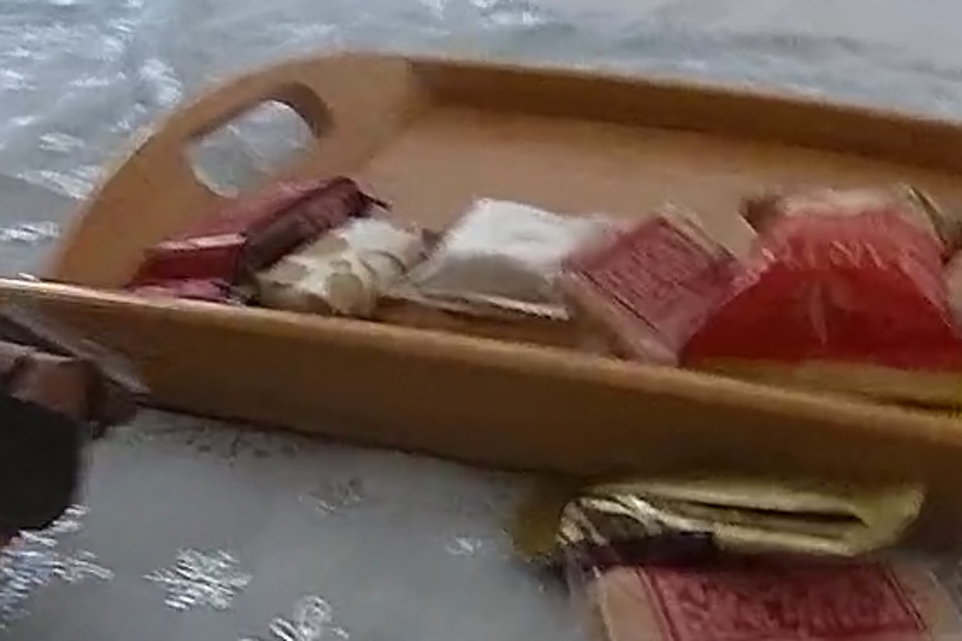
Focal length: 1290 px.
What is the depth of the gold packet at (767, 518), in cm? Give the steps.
Actual size ≈ 7.5 cm
Opposite edges: (513, 524), (917, 515)
Size in pixels = √((917 − 513)² + (524 − 515)²) = 404 px
Distance from the camera = focal length × actual size / size in pixels = 1290 × 7.5 / 404 = 23.9 cm
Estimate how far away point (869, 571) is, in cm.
22.0
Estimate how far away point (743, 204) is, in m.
0.39
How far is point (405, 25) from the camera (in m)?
0.62
